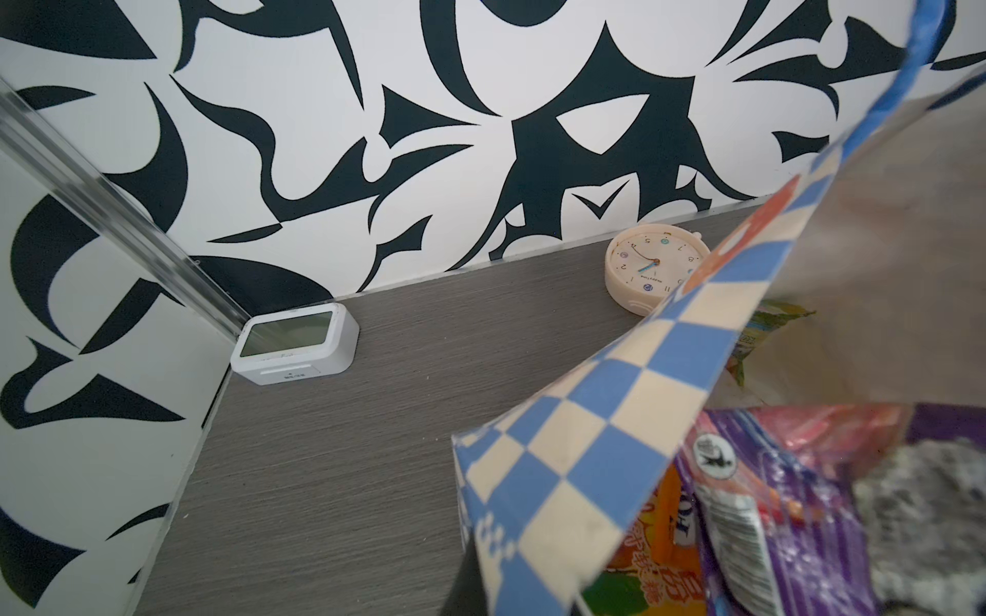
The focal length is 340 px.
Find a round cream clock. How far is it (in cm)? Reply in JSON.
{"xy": [655, 255], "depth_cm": 44.3}
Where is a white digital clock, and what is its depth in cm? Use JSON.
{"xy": [292, 345], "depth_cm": 41.9}
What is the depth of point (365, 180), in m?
0.446
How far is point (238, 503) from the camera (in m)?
0.354
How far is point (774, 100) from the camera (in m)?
0.457
